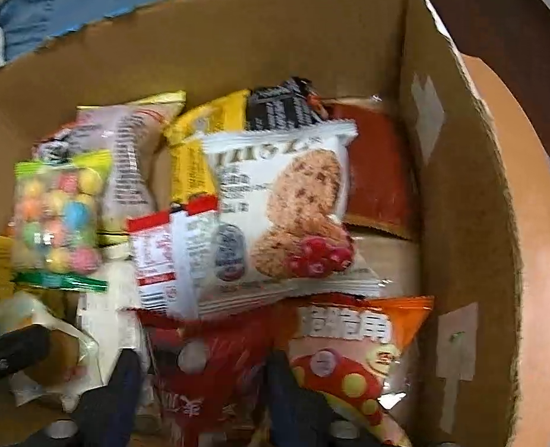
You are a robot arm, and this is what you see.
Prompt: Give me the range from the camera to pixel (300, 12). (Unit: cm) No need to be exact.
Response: 19 centimeters

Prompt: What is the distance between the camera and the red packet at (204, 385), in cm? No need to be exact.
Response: 15 centimeters

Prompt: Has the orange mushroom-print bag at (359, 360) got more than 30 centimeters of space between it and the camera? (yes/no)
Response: no

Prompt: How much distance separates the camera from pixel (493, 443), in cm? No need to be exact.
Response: 9 centimeters

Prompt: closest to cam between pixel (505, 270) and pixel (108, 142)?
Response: pixel (505, 270)

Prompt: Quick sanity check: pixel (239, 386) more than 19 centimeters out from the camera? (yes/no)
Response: no

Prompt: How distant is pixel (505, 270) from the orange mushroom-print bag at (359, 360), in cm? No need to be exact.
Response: 7 centimeters

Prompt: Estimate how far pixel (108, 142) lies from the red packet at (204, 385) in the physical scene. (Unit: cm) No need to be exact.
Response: 16 centimeters

